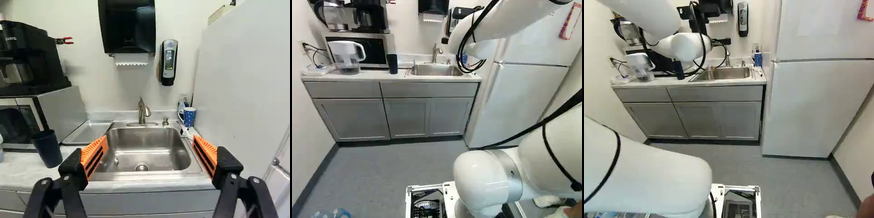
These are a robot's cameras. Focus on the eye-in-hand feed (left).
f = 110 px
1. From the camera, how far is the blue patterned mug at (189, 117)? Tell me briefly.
Approximately 807 millimeters.
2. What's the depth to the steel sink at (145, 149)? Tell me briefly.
It's about 886 millimeters away.
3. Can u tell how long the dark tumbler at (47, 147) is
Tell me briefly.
Somewhere around 182 millimeters.
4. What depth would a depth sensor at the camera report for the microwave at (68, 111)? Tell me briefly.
710 millimeters, roughly.
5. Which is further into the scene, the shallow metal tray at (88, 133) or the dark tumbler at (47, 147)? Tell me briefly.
The shallow metal tray.
